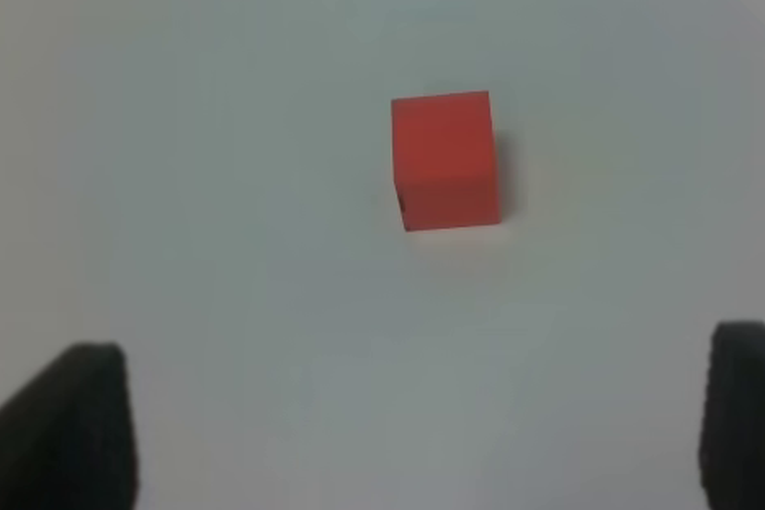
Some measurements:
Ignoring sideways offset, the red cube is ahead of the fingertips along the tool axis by 9.3 inches.
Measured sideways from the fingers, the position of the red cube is 1.2 inches right.
